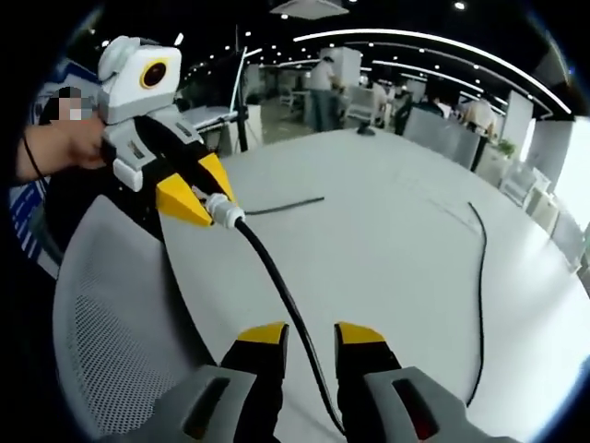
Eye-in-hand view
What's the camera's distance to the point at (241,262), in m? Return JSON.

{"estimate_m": 0.295}

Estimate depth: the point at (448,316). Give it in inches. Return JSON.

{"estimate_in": 8.6}

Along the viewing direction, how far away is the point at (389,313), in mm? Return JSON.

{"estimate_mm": 233}

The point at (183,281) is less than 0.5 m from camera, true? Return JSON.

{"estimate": true}

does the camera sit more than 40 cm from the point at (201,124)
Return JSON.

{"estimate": true}

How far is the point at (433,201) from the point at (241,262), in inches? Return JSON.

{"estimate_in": 19.6}

